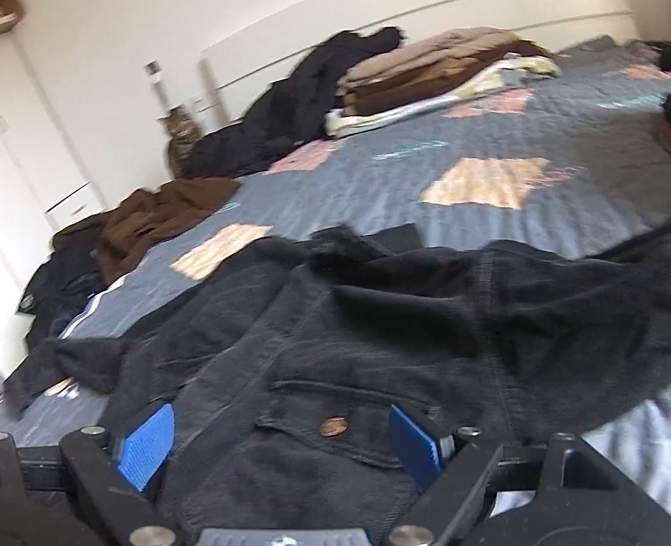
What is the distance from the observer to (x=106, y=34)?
1762 millimetres

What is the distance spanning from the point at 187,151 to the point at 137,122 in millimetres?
659

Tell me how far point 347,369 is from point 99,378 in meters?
0.37

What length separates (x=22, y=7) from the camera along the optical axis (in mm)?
1699

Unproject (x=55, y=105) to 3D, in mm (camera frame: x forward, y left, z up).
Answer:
(2042, 1570, 1009)

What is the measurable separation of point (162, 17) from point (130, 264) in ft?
4.41

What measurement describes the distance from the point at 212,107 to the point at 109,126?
2.180 ft

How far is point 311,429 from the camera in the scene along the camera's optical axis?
34.2 centimetres

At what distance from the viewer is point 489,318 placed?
31.6 cm

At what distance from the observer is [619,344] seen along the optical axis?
244mm

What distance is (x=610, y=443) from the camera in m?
0.24

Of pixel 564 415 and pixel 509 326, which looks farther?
pixel 509 326

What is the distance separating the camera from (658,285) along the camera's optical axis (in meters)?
0.24

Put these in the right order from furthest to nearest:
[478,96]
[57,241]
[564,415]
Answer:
1. [57,241]
2. [478,96]
3. [564,415]

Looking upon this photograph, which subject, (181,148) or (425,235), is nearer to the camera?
(425,235)

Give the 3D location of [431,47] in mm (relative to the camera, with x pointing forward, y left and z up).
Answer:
(1156, -297, 657)

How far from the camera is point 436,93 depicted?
45.99 inches

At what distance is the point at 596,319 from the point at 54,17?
262.9cm

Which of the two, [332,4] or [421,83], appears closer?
[421,83]

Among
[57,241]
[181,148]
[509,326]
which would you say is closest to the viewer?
[509,326]

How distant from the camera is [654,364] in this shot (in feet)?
0.75

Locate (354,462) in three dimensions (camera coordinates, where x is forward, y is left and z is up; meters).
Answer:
(0.301, -0.016, -0.136)

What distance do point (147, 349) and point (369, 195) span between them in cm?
48.9
